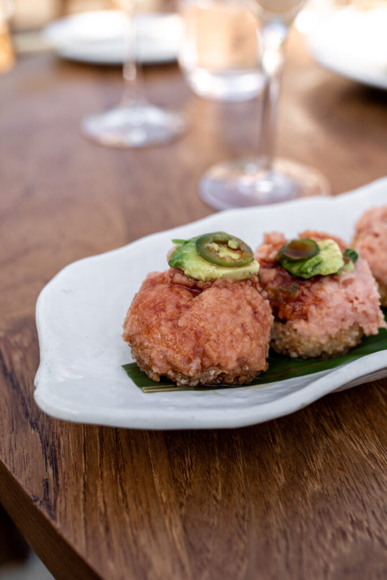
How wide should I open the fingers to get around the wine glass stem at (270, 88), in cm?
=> 0.8 centimetres.
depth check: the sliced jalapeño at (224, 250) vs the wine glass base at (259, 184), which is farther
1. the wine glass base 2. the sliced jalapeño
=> 1
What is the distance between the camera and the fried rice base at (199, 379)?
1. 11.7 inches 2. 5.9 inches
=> 1
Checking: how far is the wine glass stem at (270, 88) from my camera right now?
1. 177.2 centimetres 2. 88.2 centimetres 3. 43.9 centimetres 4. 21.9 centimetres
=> 3
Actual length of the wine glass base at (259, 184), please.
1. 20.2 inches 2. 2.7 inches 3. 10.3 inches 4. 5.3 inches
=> 2
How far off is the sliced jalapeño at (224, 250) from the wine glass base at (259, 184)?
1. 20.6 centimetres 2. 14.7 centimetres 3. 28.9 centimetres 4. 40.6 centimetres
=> 2
